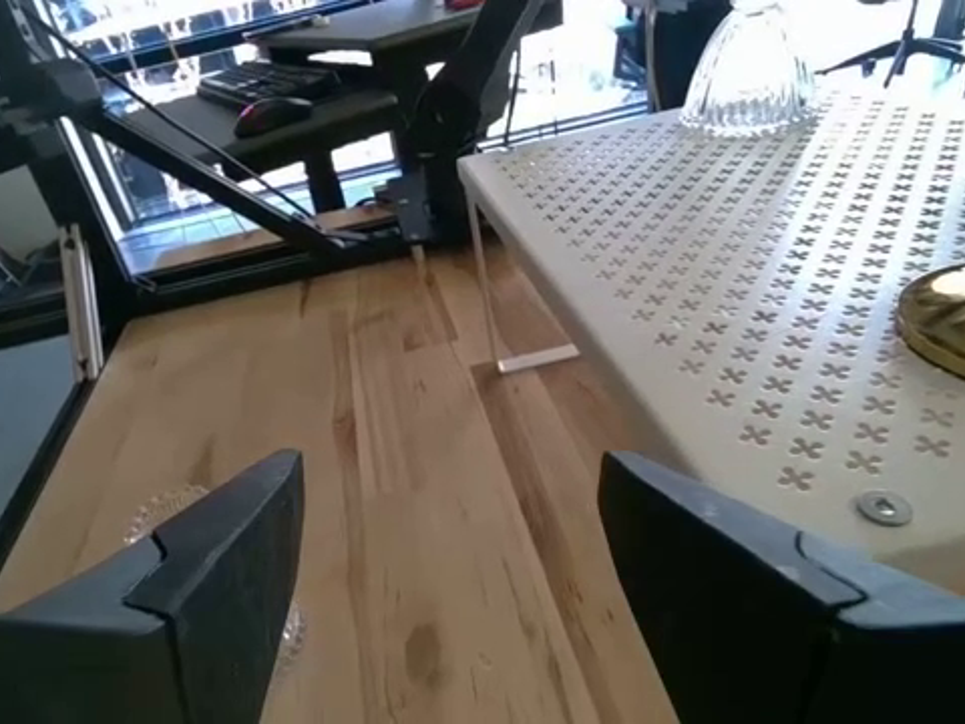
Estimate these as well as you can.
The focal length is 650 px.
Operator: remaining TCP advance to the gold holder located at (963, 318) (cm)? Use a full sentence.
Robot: Projected onto the approach axis, the distance from the fingertips to the gold holder located at (963, 318) comes to 6.7 centimeters.
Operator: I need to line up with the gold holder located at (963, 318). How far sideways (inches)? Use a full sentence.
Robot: The left-right offset of the gold holder located at (963, 318) with respect to the end effector is 5.4 inches right.
